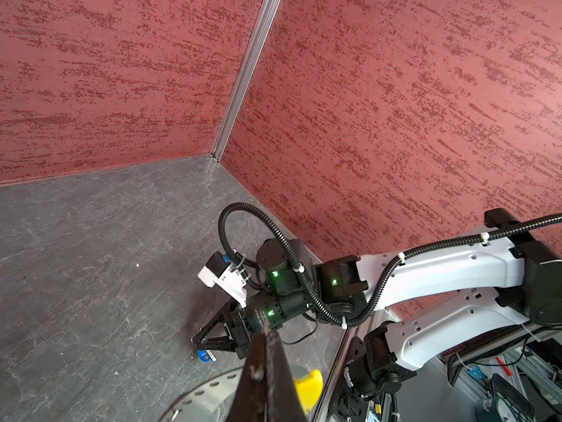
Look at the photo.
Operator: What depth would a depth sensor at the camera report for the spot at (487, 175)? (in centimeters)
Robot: 58.9 cm, roughly.
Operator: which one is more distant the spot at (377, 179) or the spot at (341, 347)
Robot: The spot at (377, 179), it's more distant.
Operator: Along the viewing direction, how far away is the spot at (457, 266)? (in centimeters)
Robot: About 31.6 cm.
